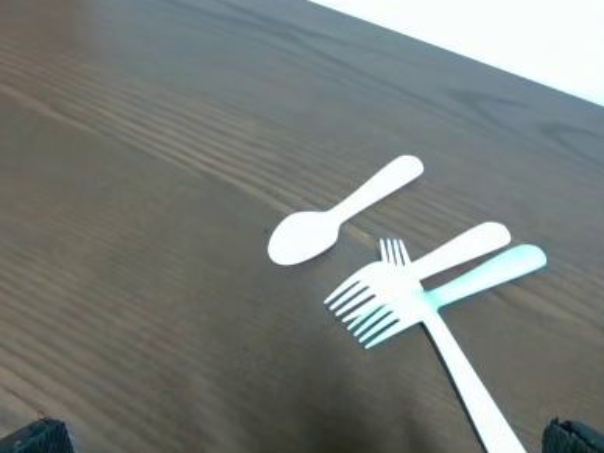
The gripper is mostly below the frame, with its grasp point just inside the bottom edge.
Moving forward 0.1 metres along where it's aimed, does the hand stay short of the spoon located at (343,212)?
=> yep
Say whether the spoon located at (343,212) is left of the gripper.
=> nope
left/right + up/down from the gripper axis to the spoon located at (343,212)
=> 0.027 metres right, 0.041 metres down
